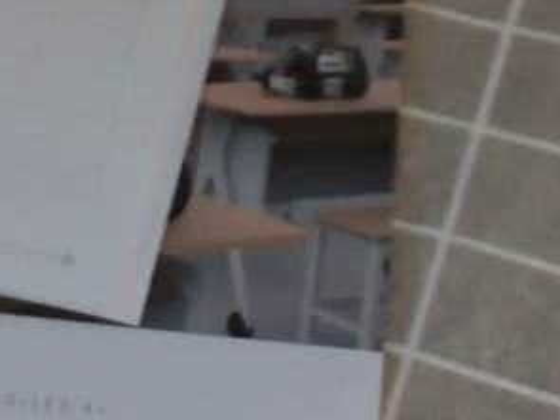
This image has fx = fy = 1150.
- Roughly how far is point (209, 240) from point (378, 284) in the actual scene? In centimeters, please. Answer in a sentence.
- That's roughly 5.4cm.
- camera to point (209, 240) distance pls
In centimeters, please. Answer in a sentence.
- Point (209, 240) sits about 35.7cm away.
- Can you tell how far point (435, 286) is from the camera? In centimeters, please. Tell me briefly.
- About 35.6cm.
